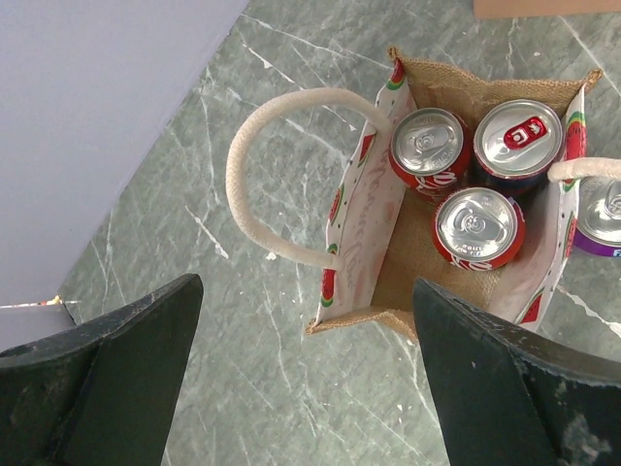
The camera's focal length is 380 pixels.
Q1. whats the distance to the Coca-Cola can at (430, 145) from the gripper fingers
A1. 18.8 centimeters

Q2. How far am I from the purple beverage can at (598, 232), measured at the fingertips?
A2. 20.9 centimeters

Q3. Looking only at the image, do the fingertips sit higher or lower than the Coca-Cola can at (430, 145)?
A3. lower

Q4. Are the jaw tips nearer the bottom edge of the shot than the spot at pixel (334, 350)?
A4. no

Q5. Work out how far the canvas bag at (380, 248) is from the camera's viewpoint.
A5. 39.5 centimeters

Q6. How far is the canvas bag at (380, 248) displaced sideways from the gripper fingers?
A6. right: 7.1 centimeters

